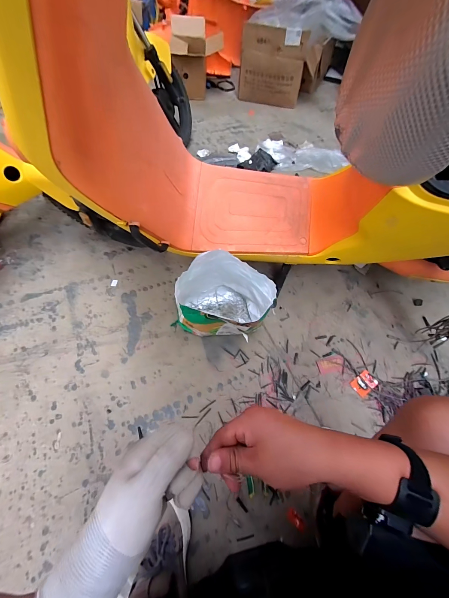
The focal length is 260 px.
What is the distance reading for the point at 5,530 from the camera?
24.27 inches

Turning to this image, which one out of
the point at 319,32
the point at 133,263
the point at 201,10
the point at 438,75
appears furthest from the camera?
the point at 201,10

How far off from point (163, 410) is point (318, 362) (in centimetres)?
49.4

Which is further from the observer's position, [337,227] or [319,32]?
[319,32]

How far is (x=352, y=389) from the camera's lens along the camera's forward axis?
0.805 meters

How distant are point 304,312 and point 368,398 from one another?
0.322 metres

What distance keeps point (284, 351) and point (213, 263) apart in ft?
1.199

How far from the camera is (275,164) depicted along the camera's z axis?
51.68 inches

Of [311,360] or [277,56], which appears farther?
[277,56]

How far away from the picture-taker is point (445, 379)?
83.8 centimetres

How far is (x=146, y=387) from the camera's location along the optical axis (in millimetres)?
777

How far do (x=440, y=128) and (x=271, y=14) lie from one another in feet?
5.211

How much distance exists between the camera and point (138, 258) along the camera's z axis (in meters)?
0.999

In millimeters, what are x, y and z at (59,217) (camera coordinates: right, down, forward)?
(-677, -334, 1086)

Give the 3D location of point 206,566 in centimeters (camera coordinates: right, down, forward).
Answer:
(-4.2, 60.9, 60.1)

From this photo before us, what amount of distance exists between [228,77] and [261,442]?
2.235m

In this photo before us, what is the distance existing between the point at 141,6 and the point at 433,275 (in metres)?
2.475

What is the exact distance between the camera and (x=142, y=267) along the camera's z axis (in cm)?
97.9

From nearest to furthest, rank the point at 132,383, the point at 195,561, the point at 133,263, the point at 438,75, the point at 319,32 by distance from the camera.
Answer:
the point at 438,75 → the point at 195,561 → the point at 132,383 → the point at 133,263 → the point at 319,32

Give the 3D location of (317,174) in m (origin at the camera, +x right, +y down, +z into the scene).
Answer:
(0.456, -0.615, 1.303)

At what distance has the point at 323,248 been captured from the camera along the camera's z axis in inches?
28.50

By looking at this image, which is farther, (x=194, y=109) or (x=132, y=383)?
(x=194, y=109)

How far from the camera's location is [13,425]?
71.7 centimetres
